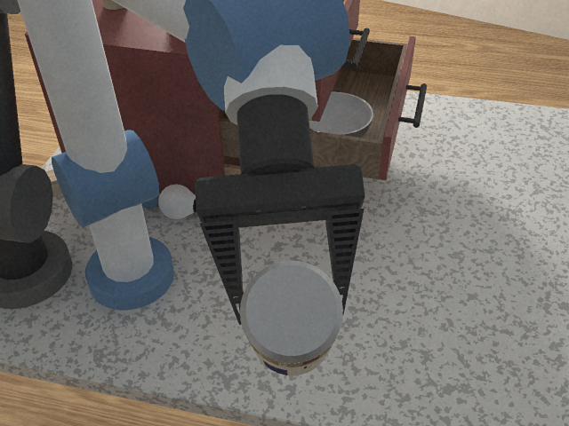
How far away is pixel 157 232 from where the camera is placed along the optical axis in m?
1.04

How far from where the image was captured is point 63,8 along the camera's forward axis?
653 millimetres

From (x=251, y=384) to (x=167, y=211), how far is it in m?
0.34

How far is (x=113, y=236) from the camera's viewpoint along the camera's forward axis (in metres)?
0.85

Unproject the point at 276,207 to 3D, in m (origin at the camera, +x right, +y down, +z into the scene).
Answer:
(-0.006, -0.004, 0.470)

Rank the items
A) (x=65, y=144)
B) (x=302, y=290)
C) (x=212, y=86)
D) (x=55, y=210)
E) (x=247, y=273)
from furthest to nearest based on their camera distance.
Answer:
(x=55, y=210) > (x=247, y=273) > (x=65, y=144) > (x=212, y=86) > (x=302, y=290)

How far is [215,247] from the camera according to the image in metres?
0.46

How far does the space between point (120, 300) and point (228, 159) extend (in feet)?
1.23

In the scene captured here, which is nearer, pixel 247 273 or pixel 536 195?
pixel 247 273

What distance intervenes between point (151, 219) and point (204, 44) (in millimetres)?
589

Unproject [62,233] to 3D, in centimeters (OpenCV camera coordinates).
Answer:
(-36.7, 3.5, 103.9)

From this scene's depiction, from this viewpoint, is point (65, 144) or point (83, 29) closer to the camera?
point (83, 29)

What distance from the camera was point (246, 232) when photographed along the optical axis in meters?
1.04

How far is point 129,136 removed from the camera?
81.5 centimetres

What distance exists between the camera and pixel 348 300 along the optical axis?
0.93 meters

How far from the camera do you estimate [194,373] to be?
0.84 metres

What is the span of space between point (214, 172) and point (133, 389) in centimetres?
38.1

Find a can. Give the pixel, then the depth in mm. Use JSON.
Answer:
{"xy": [291, 316], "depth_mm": 396}
